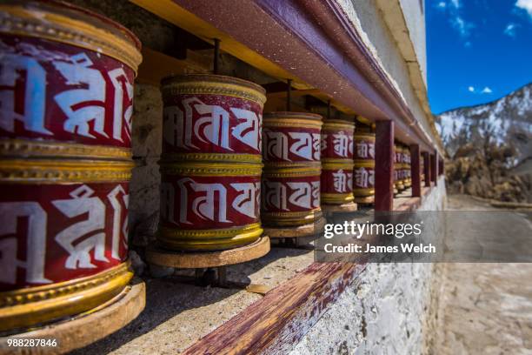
The segment joining the painted red beam near (x=384, y=165) and the yellow painted rim near (x=209, y=237) has a length of 1081mm.
The painted red beam near (x=384, y=165) is approximately 76mm in width.
Measured along its longest side, the yellow painted rim near (x=209, y=237) is about 199mm.
The true length of the painted red beam near (x=384, y=165), not its pixel size, is 367mm.
In real life, the weathered wood base near (x=208, y=256) is about 229mm long.
